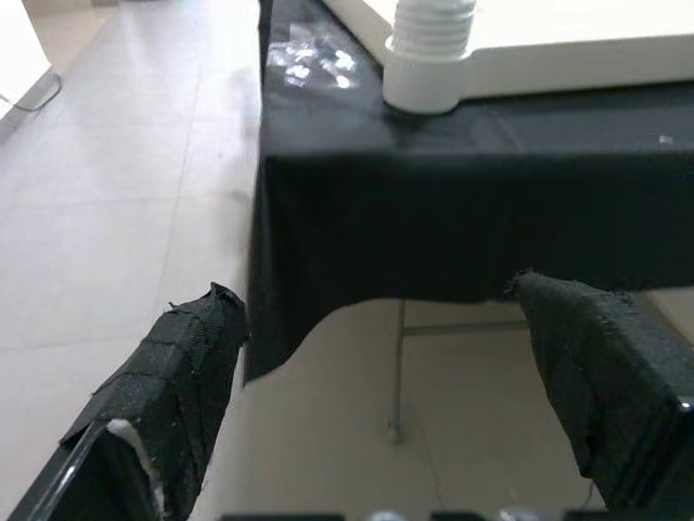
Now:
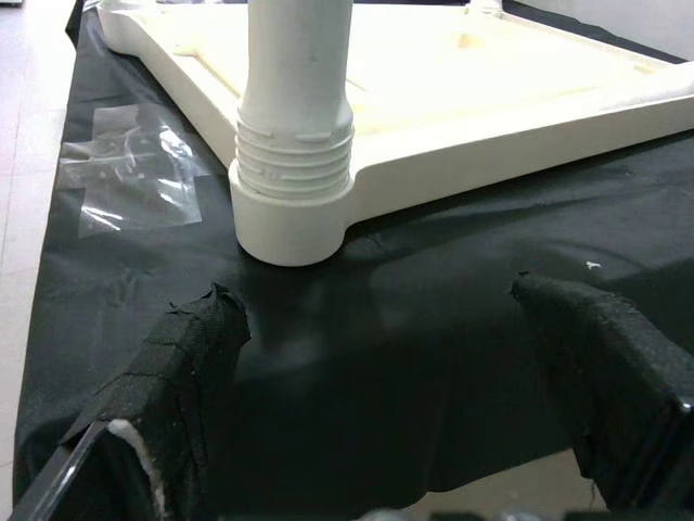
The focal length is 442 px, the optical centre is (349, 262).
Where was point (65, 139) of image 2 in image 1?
[272, 41]
